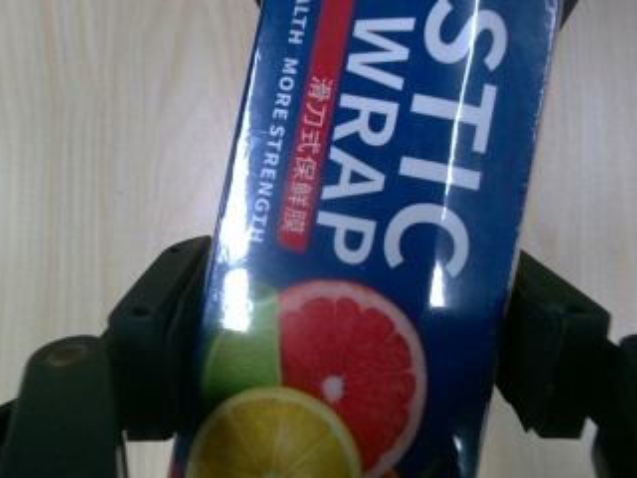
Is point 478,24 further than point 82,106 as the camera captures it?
No

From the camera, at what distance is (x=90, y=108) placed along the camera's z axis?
218mm

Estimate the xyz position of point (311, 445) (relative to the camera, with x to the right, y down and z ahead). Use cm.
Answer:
(-0.1, 3.1, 6.4)

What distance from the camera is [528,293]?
7.5 cm

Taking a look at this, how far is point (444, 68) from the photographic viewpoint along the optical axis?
0.07 meters

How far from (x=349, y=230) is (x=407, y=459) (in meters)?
0.04

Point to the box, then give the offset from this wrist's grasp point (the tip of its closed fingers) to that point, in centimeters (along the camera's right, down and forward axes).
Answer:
[373, 247], offset (0.5, -0.6, -4.0)

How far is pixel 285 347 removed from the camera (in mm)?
74

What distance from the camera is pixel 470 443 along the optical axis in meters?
0.07

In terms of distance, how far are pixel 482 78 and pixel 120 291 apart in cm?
19.4

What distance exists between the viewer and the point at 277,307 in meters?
0.07

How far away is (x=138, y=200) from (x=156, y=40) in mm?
85

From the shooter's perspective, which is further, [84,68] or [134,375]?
[84,68]

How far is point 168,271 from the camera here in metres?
0.08

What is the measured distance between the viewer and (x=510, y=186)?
73 millimetres

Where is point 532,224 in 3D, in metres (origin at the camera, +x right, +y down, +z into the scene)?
(0.101, -0.007, 0.209)
